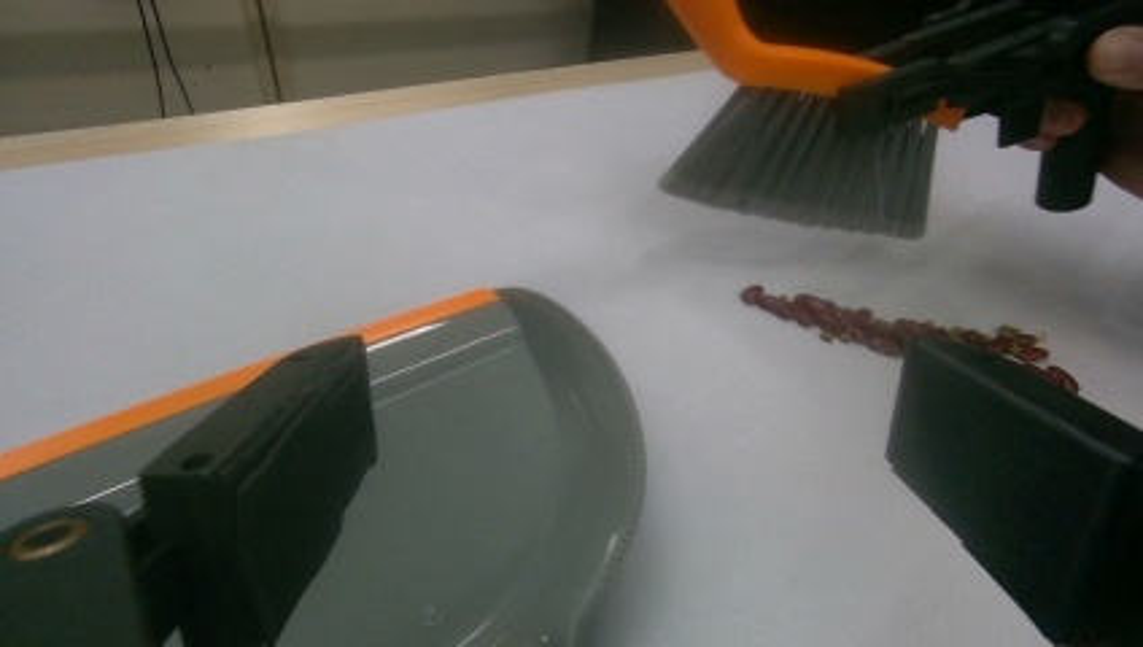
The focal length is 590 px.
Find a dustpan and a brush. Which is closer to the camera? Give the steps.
Dustpan: at (473, 559), depth ≈ 16.9 cm
Brush: at (812, 155), depth ≈ 27.3 cm
Depths: 16.9 < 27.3
Closer to the camera: dustpan
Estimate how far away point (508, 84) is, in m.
0.52
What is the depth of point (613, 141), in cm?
40.2
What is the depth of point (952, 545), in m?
0.19
